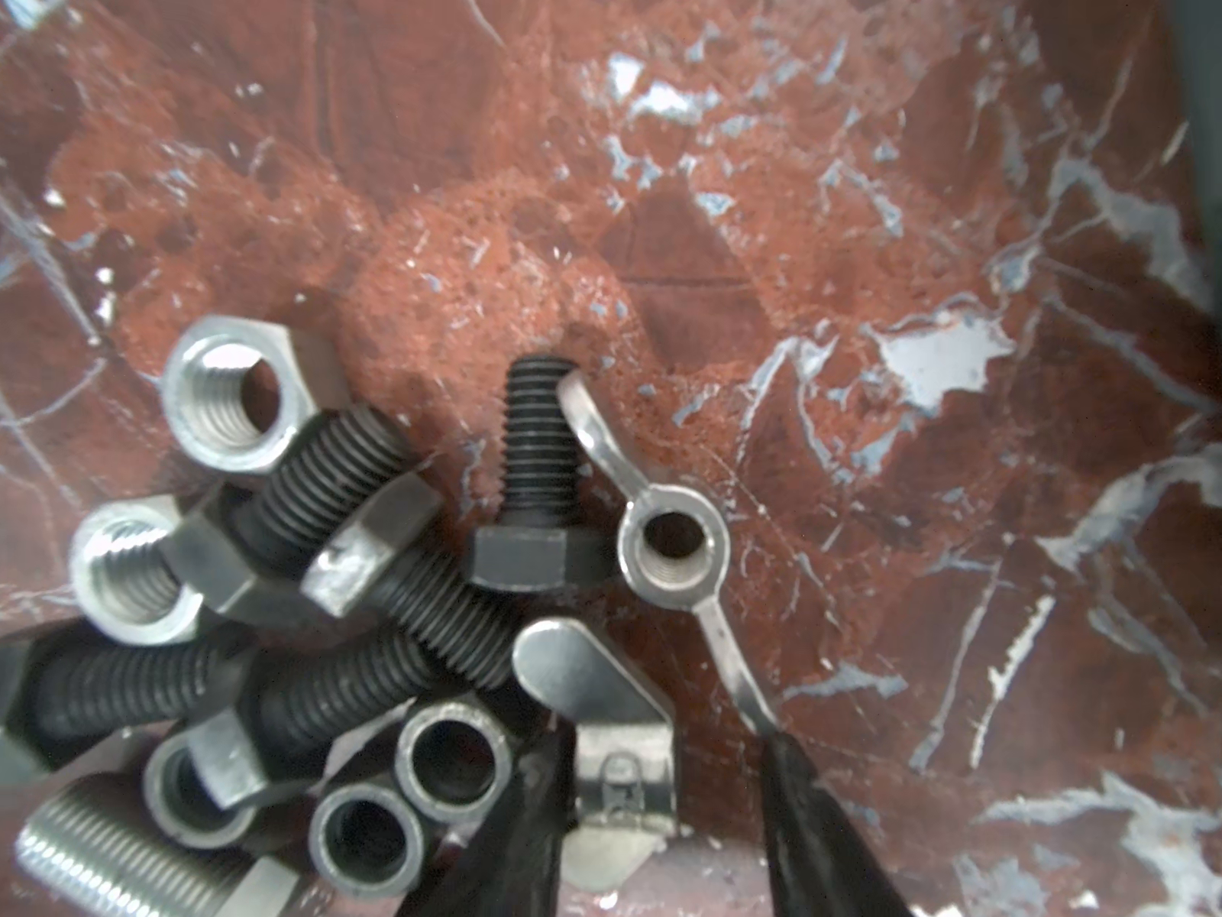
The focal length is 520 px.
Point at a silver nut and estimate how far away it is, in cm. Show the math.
Pixel: (221, 348)
Endpoints: (196, 323), (293, 440)
Apparent size = sqrt((293 - 196)**2 + (440 - 323)**2) = 152 px
True size ~ 2.3 cm
Distance from the camera = focal length * true size / apparent size = 520 * 2.3 / 152 = 7.9 cm
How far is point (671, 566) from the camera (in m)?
0.08
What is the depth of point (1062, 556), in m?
0.09
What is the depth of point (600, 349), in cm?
9.2
